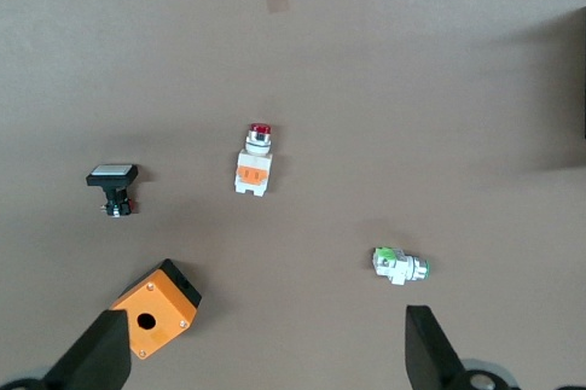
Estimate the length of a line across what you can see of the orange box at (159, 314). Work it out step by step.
Actual span ≈ 7.8 cm
Edge pixels: (135, 281), (176, 336)
Span in pixels = sqrt((176 - 135)^2 + (336 - 281)^2) = 69 px
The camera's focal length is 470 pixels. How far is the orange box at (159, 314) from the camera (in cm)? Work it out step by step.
Depth = focal length * actual span / span in pixels = 470 * 7.8 / 69 = 53.1 cm
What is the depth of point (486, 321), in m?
0.60
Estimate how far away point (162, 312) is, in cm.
53.6
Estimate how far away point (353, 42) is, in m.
0.53
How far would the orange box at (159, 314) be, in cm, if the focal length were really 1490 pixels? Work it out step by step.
Depth = focal length * actual span / span in pixels = 1490 * 7.8 / 69 = 168.4 cm
